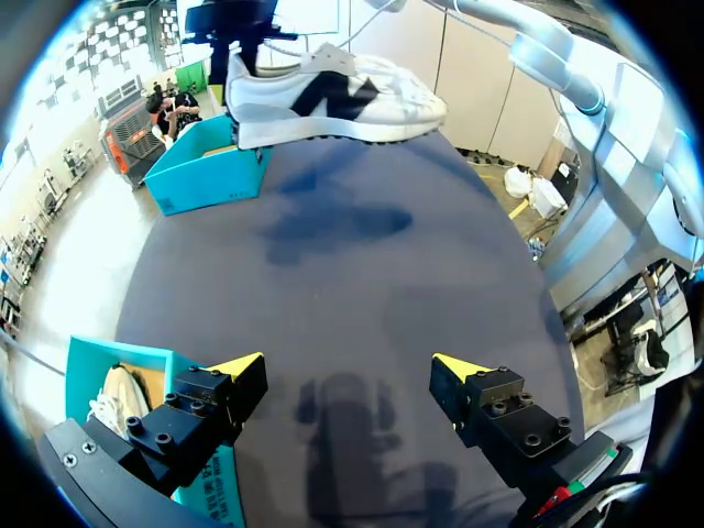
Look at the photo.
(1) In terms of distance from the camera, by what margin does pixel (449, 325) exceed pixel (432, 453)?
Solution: 0.11 metres
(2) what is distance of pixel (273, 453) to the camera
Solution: 0.23 metres
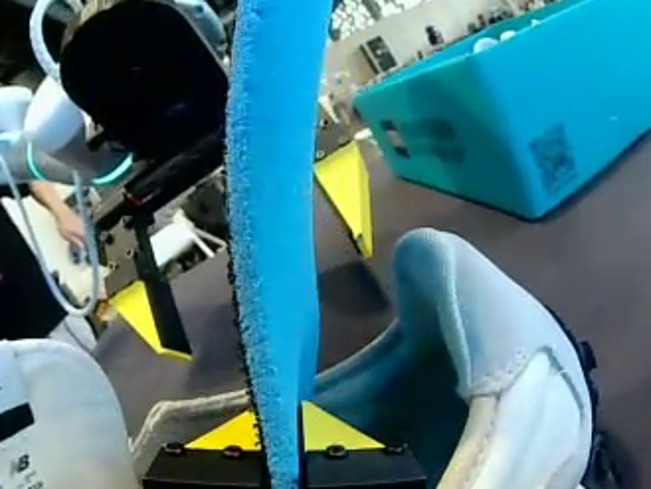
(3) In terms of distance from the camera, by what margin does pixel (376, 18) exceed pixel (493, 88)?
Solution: 6.27 metres
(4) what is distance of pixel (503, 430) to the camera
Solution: 0.08 metres
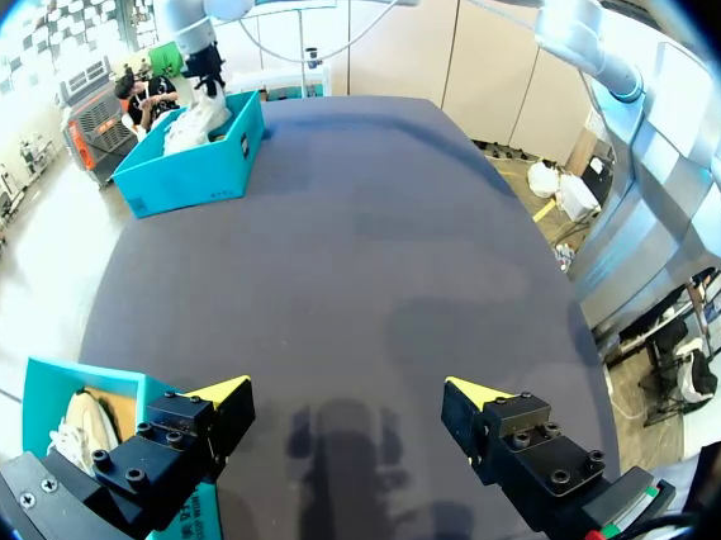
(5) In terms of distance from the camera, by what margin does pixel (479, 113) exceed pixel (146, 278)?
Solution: 1.59 metres
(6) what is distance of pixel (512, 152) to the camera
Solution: 2.26 metres
